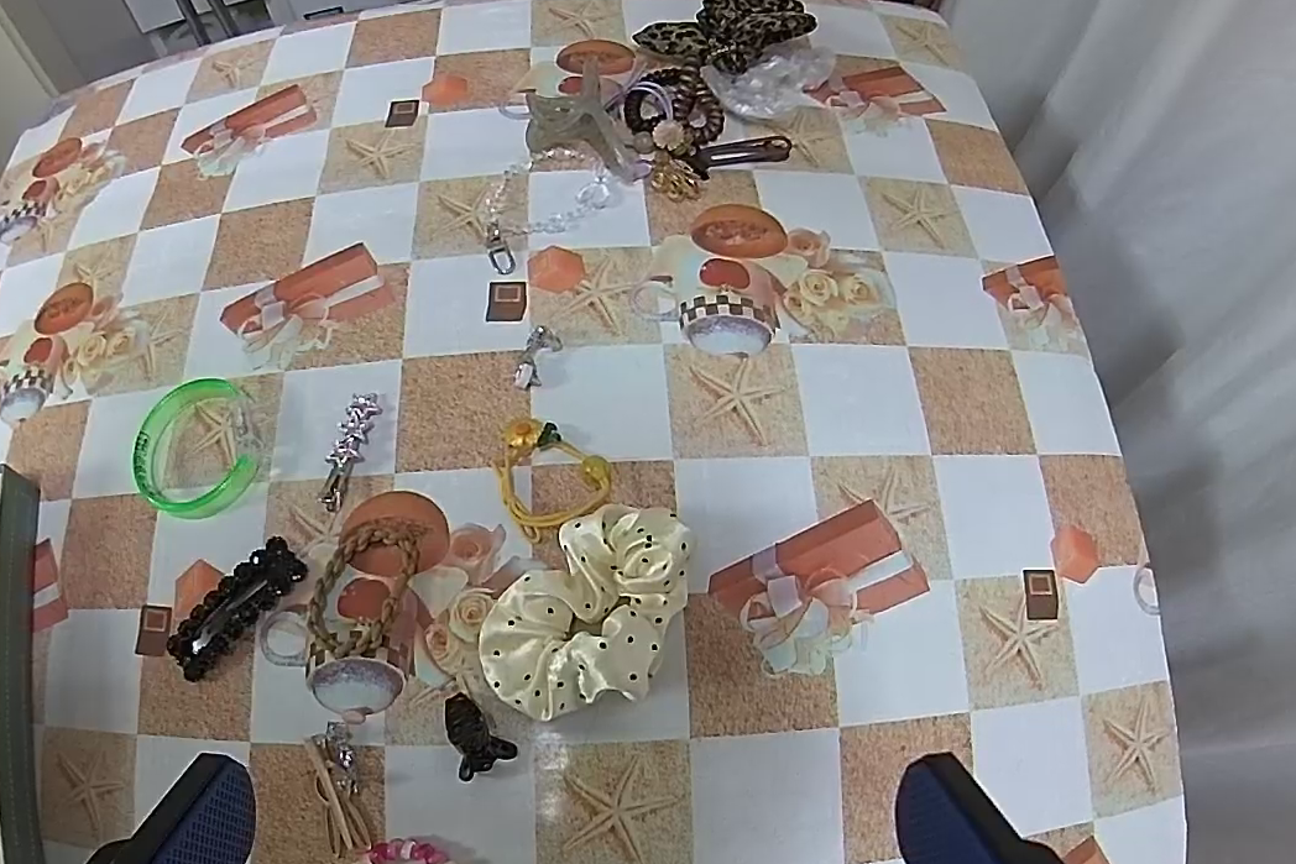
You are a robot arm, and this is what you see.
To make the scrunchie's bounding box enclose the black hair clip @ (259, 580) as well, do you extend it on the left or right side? left
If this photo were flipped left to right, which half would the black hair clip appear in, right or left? right
